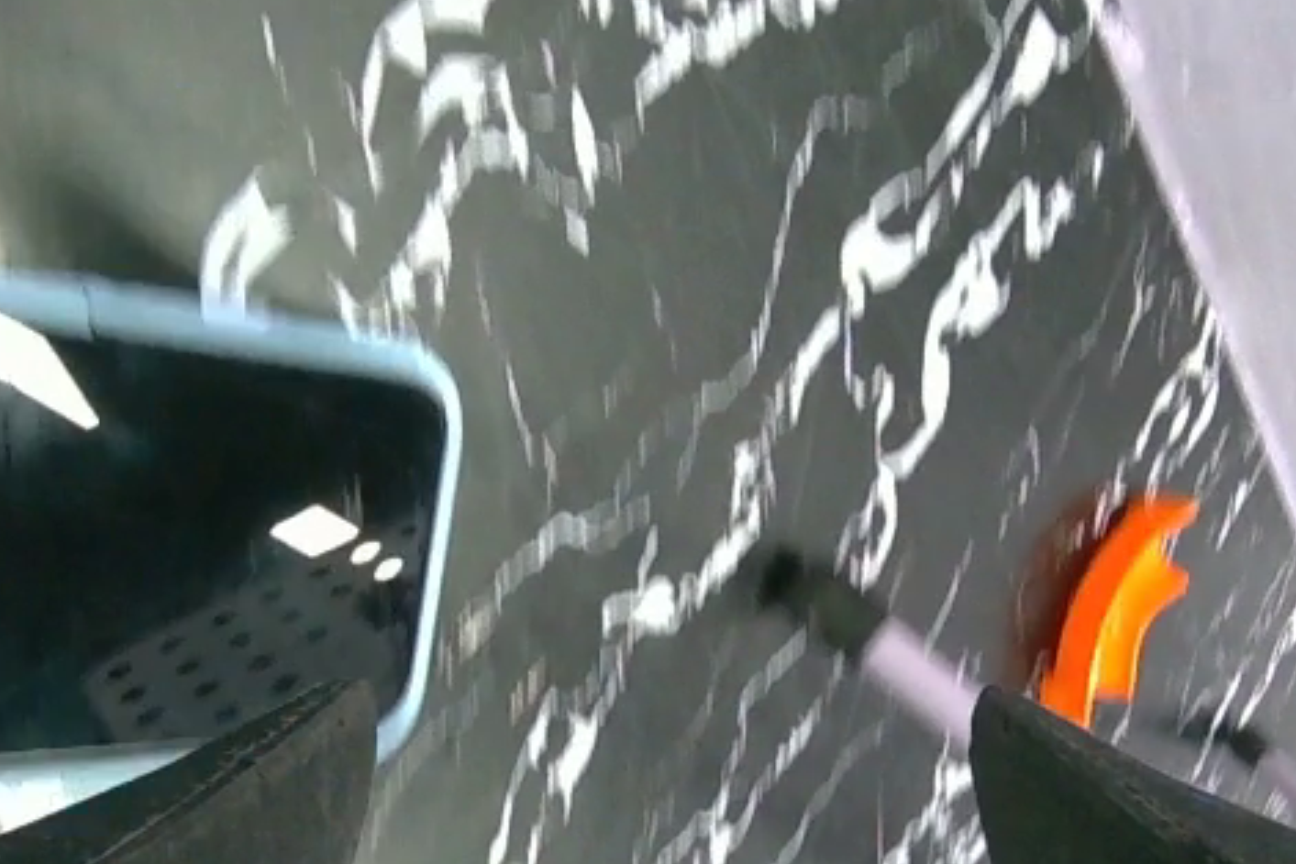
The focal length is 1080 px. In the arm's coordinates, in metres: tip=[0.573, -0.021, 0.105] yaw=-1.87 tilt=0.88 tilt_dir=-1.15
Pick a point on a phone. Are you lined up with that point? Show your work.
Phone: pixel (133, 515)
Going straight down, the gripper lands at: (427, 589)
Offset right in the picture ≈ -0.047 m
Offset up in the picture ≈ 0.022 m
Picture right, in the arm's axes = (cos(yaw), sin(yaw)) = (cos(-1.87), sin(-1.87)) = (-0.295, -0.956)
Picture up, in the arm's axes = (-sin(yaw), cos(yaw)) = (0.956, -0.295)
Move = offset right × picture right + offset up × picture up = -0.047 × (-0.295, -0.956) + 0.022 × (0.956, -0.295) = (0.035, 0.038) m
Target = tip + move = (0.573, -0.021) + (0.035, 0.038) = (0.608, 0.017) m
Distance to move = √(0.035² + 0.038²) = 0.052 m
Lined up (within 0.02 m)? 0.052 ≥ 0.02, so no
